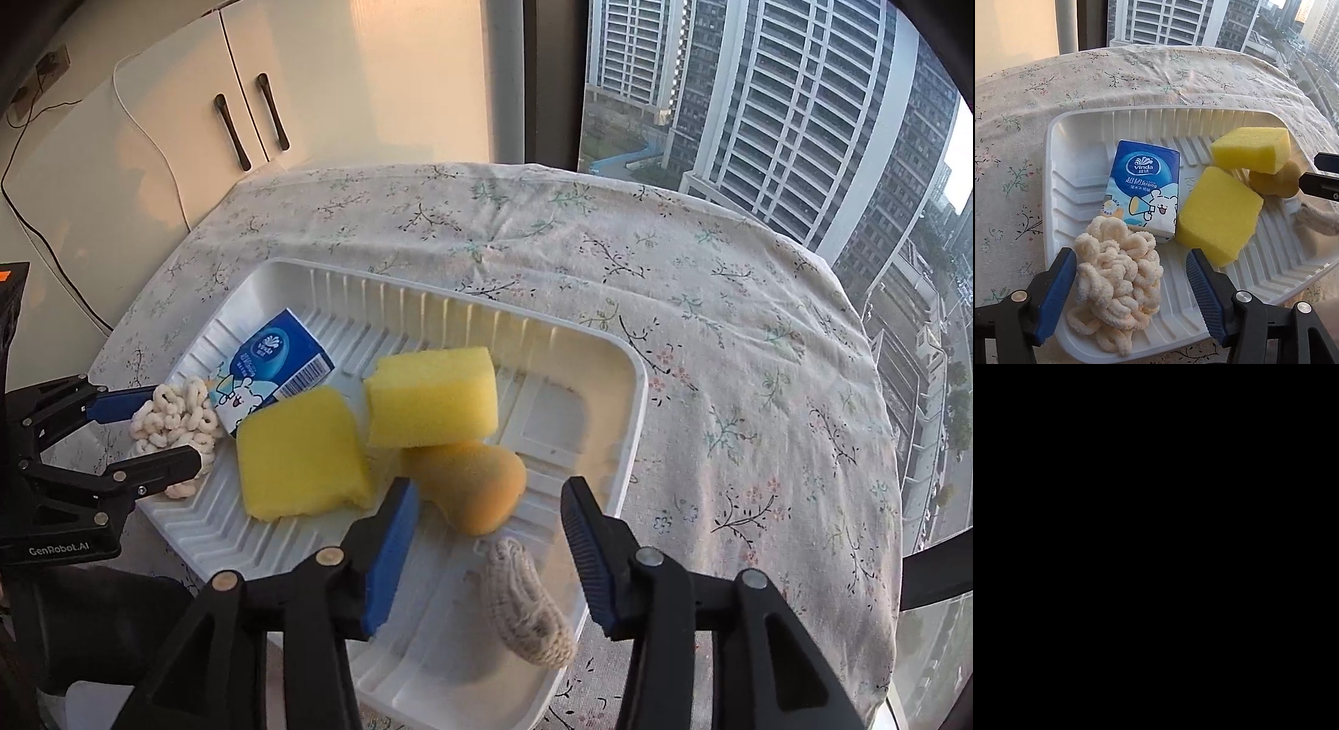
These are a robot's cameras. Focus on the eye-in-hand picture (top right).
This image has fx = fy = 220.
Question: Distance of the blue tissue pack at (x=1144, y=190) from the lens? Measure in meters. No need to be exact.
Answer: Around 0.16 meters.

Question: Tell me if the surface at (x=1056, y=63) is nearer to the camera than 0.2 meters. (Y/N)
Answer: N.

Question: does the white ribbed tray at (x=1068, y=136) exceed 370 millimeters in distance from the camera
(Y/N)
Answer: N.

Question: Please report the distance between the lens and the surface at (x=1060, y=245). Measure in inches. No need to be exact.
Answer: About 5 inches from the camera.

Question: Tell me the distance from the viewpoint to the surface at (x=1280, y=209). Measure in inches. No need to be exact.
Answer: Close to 8 inches.

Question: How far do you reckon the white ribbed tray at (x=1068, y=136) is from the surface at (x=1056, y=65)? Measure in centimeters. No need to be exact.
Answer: My estimate is 18 centimeters.

